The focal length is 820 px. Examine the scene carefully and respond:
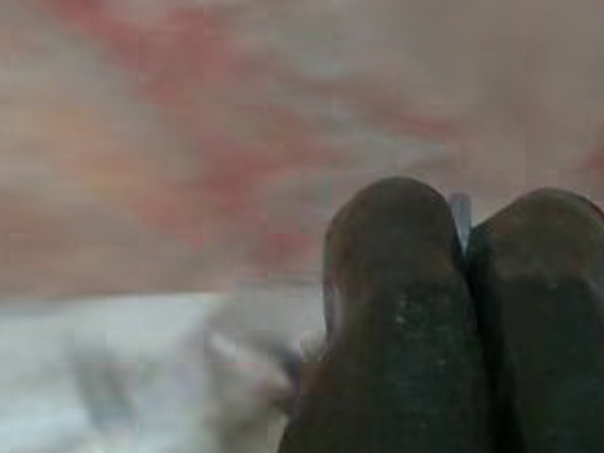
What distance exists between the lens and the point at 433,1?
1.194 ft

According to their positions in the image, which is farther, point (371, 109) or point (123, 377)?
point (123, 377)

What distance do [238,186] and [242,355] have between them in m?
0.37

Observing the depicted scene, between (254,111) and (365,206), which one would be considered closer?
(365,206)

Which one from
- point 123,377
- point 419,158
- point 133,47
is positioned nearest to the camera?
point 133,47

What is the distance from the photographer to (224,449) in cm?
77.4

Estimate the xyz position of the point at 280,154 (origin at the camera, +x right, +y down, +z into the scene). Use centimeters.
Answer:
(-1.1, -4.1, 45.7)

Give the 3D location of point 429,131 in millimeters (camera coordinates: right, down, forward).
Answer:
(71, -53, 444)

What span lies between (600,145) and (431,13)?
15.5 centimetres

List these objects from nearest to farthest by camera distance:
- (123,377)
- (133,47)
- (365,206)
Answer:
(365,206) → (133,47) → (123,377)

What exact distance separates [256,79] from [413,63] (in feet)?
0.26

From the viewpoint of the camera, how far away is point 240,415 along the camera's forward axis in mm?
790

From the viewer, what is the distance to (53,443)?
782 mm

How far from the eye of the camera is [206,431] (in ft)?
2.57

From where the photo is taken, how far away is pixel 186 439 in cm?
77.9

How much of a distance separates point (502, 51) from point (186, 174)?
19.0cm

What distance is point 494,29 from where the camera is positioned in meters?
0.38

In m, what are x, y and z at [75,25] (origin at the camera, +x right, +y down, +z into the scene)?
(-0.100, -0.090, 0.374)

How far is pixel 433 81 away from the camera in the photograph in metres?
0.41

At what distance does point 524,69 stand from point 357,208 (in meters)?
0.32

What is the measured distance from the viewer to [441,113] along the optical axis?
17.01 inches

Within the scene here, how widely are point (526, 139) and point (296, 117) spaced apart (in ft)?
0.43
